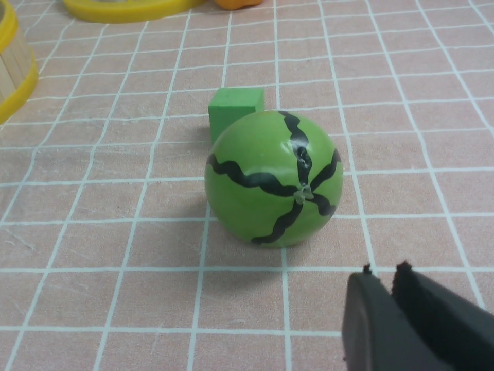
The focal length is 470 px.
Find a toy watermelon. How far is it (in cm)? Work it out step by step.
Location: (274, 163)
Endpoints: (205, 178), (342, 178)
Span in pixels = 342 - 205 = 137 px
Physical span ≈ 7.4 cm
Distance = focal length · physical span / span in pixels = 470 · 7.4 / 137 = 25.4 cm
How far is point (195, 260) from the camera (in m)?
0.282
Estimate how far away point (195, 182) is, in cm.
33.2
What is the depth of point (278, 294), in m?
0.256
